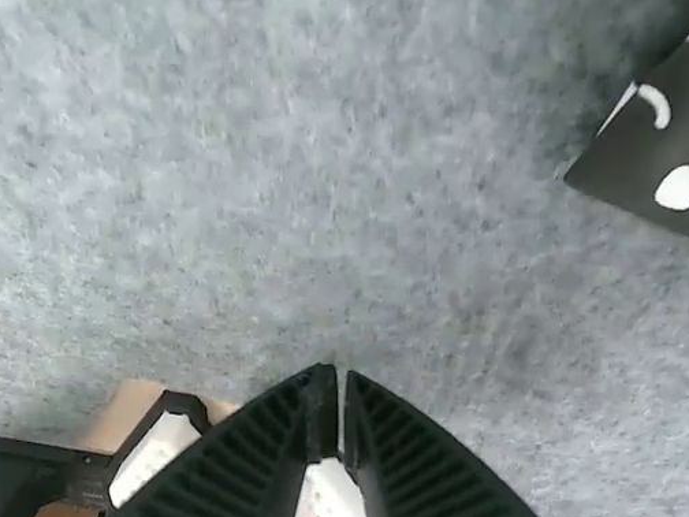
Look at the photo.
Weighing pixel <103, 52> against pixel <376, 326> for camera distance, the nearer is pixel <103, 52>.
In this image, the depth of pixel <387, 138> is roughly 16.5 centimetres.
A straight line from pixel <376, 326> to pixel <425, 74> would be 8.4 centimetres long.
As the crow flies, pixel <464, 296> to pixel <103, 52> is 12.1 centimetres.
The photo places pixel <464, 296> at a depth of 19.0 centimetres.
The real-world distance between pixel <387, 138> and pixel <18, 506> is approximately 23.5 centimetres.
